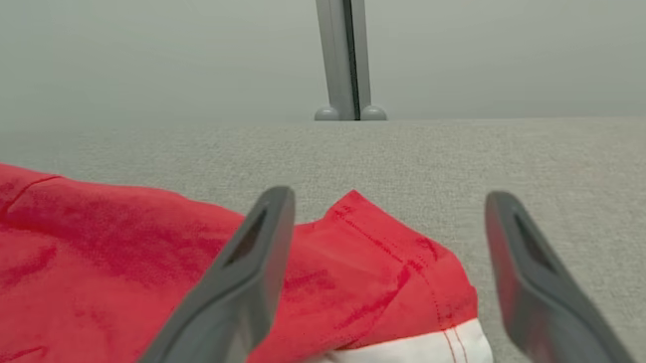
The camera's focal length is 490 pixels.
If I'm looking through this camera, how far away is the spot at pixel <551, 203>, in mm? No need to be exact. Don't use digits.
two hundred ninety-three millimetres
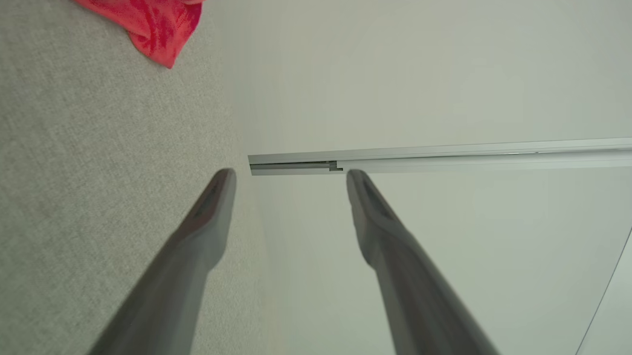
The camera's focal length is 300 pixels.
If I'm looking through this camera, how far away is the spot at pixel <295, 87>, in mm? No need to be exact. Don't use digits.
six hundred eighty-two millimetres
